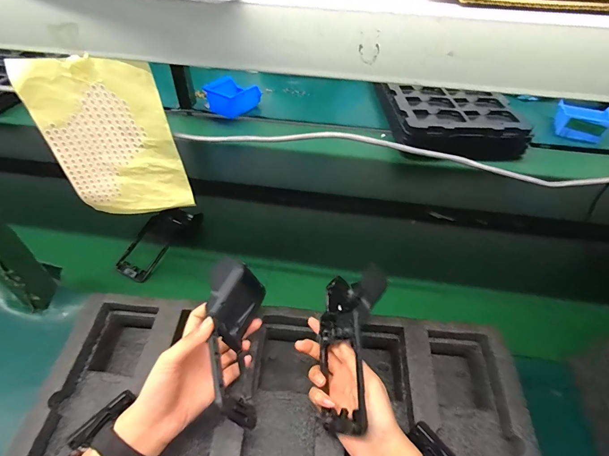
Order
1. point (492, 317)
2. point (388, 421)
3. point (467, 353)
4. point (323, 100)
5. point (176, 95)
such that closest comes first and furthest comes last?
point (388, 421) < point (467, 353) < point (492, 317) < point (176, 95) < point (323, 100)

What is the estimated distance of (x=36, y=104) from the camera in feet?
1.026

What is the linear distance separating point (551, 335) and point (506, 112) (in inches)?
26.14

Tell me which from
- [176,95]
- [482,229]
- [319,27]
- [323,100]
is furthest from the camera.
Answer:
[323,100]

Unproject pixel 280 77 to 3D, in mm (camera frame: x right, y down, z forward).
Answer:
(-81, -517, 1192)

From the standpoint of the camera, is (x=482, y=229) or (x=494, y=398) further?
(x=482, y=229)

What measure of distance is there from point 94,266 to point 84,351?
0.765 ft

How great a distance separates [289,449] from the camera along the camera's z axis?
413 millimetres

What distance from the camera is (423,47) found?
249mm

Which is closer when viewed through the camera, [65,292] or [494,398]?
[494,398]

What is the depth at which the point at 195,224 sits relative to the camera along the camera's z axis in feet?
2.349

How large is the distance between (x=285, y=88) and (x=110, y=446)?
3.570 feet

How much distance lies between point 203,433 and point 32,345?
328mm

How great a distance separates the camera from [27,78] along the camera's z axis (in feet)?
0.968

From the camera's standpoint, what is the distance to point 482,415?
443 mm

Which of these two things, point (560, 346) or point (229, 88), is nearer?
point (560, 346)

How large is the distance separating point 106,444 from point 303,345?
0.722 ft

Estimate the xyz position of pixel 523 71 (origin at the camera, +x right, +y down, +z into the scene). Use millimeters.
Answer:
(160, -114, 256)

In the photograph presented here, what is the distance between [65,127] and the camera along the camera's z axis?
1.102ft

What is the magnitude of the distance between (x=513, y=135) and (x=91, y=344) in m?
1.003

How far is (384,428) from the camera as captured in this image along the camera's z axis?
34.8 centimetres

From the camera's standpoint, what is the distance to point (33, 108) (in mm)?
315

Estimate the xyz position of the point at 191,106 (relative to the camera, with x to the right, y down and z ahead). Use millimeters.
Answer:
(-339, -364, 1036)
